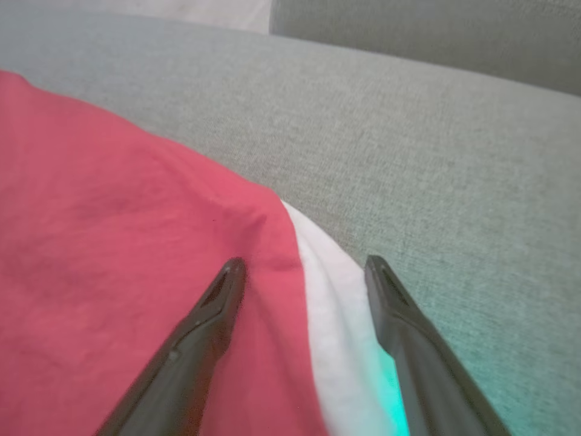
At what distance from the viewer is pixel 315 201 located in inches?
5.24

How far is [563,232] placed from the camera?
0.373ft

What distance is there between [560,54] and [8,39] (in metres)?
0.519

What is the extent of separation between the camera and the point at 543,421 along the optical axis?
0.269ft

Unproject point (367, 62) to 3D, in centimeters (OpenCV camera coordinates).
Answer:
(4.8, -9.7, 19.2)

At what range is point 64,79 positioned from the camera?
217mm

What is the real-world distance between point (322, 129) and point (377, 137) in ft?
0.093

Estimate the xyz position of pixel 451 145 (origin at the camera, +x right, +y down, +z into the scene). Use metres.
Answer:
(0.078, -0.035, 0.144)

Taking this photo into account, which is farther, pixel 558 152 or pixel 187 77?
pixel 187 77

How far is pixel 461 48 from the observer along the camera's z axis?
0.314 m

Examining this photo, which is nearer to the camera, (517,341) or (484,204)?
(517,341)

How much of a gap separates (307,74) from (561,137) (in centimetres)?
14.0

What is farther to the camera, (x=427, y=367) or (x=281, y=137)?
(x=281, y=137)

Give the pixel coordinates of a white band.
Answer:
(336, 303)

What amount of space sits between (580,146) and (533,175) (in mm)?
36

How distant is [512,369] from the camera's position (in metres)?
0.090

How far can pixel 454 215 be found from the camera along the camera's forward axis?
0.122 m

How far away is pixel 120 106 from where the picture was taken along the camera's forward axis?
0.189 m
